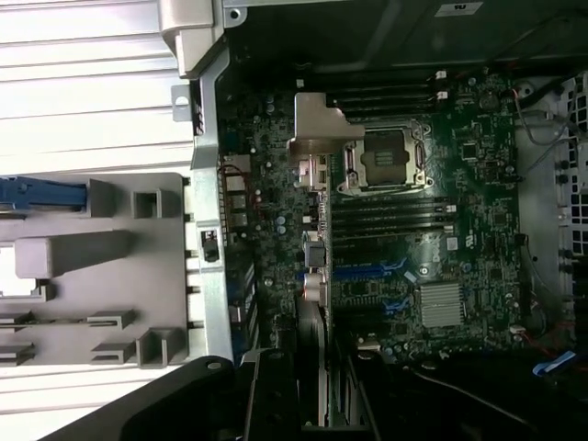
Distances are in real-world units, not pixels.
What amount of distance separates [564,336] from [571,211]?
0.134 metres

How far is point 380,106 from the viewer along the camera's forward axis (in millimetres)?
371

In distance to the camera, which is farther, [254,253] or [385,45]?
[254,253]

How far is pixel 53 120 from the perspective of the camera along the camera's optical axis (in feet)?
1.283

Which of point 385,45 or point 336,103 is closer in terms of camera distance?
point 385,45

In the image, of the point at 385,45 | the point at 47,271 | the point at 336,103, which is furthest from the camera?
the point at 336,103

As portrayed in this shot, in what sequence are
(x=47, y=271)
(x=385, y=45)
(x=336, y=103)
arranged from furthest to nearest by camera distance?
(x=336, y=103) → (x=385, y=45) → (x=47, y=271)

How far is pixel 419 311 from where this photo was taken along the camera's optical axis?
1.254 feet

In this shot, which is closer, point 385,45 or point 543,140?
point 385,45

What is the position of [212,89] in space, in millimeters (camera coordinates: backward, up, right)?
(-240, 90, -54)

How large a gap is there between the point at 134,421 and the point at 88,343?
0.378m

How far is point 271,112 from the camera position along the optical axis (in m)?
0.371

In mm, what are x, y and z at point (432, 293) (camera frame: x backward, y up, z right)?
(-377, -72, 146)

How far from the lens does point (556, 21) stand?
29.3 centimetres

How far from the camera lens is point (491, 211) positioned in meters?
0.380

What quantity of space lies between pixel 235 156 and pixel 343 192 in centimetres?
11.5

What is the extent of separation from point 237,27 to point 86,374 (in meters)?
0.391

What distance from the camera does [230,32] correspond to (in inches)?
9.15

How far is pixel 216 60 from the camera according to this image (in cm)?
23.9

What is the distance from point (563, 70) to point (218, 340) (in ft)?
1.470

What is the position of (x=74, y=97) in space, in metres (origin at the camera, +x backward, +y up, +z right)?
(-0.390, 0.139, -0.238)

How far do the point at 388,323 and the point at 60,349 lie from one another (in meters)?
0.357

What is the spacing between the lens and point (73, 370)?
1.310ft
